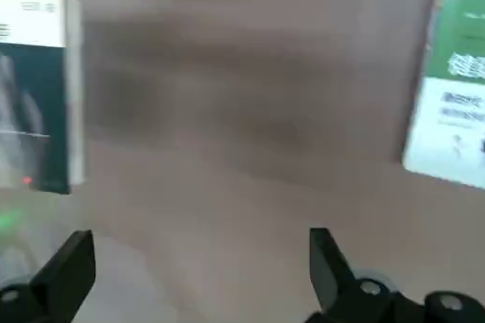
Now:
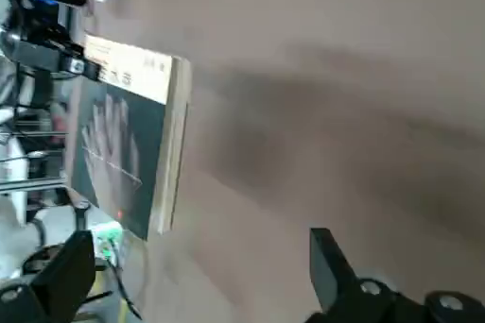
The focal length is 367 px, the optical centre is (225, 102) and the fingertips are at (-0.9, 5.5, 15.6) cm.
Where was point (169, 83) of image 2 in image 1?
[64, 24]
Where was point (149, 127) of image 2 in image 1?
[47, 77]
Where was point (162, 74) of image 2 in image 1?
[52, 15]
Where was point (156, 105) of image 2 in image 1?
[51, 50]
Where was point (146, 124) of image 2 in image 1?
[40, 74]
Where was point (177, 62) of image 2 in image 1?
[67, 1]
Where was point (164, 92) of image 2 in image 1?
[59, 34]
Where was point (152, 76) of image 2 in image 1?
[39, 21]
